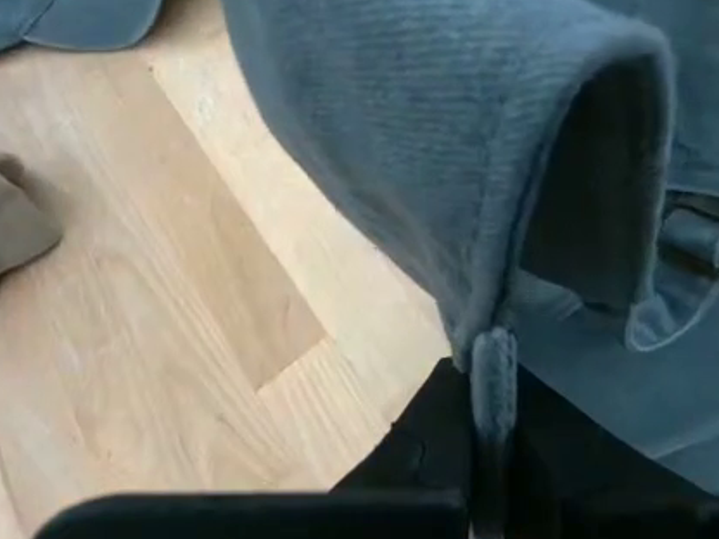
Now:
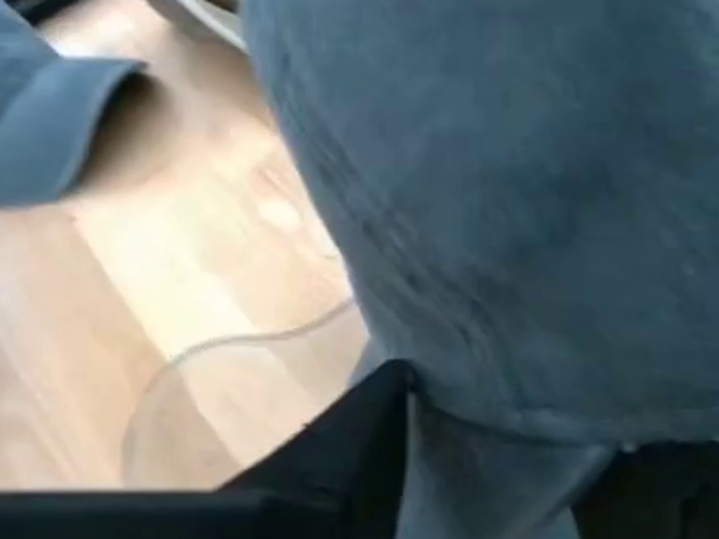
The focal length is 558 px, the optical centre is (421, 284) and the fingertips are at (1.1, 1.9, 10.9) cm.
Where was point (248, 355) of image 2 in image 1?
[319, 215]
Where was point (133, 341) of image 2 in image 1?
[216, 193]
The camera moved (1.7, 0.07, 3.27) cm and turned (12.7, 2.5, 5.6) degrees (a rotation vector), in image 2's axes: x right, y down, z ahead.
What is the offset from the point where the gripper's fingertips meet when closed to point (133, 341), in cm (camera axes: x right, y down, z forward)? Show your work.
Match in image 1: (216, 193)
Lens distortion: small
Without the rotation = (216, 193) rotated by (-12.7, -2.5, -5.6) degrees = (188, 339)
Shift in x = 188 − 133 = 55 px
Pixels from centre = 188 − 421 = -233 px
Depth = (focal length × move right − pixels from centre × move ahead) / shift = (558 × 1.7 − (-233) × 3.27) / 55 = (948.6 − (-761.91)) / 55 = 1710.51 / 55 = 31.1 cm
Right of the camera = (x − centre x) × depth / focal length = (133 − 421) × 31.1 / 558 = -16.1 cm
Down from the camera = (y − centre y) × depth / focal length = (341 − 284) × 31.1 / 558 = 3.2 cm
Offset = (right, down, depth) − fingertips = (-16.1, 3.2, 31.1) − (1.1, 1.9, 10.9) = (-17.2, 1.3, 20.2) cm
Between the fingers? no
